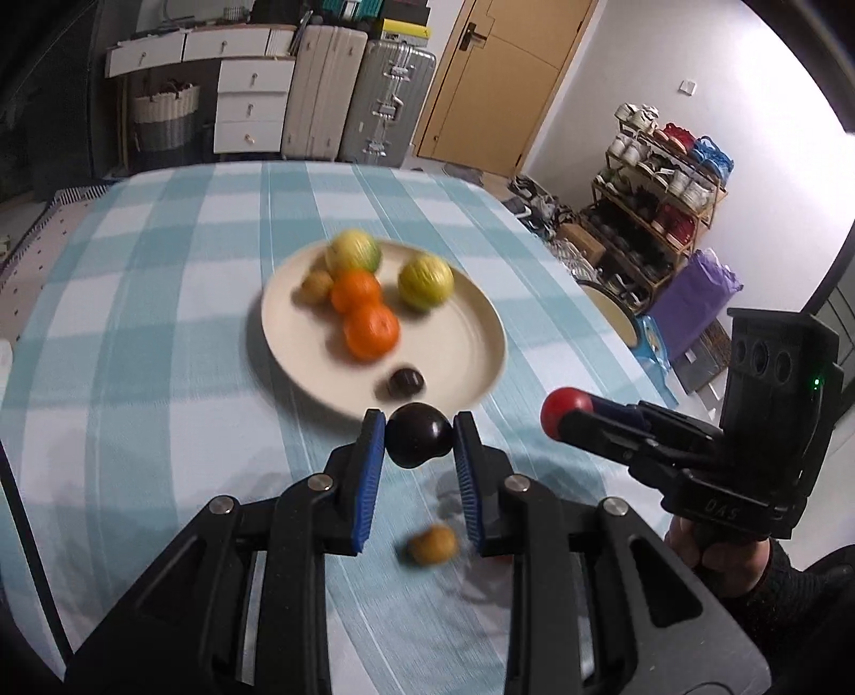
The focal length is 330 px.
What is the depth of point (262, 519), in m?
0.067
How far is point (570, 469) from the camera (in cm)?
23.6
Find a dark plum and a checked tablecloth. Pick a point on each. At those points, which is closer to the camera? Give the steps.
Dark plum: at (418, 436), depth: about 11.8 cm
Checked tablecloth: at (161, 375), depth: about 18.3 cm
Depths: 11.8 < 18.3
Closer to the camera: dark plum
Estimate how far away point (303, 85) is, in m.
1.106
